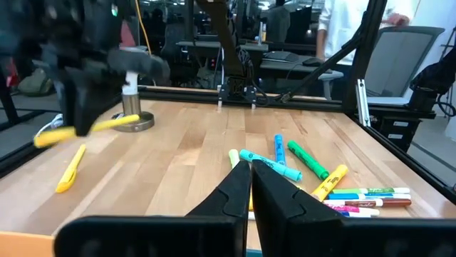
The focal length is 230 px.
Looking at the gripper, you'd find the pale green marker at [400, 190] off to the right in this shot.
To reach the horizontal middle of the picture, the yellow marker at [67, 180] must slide right.
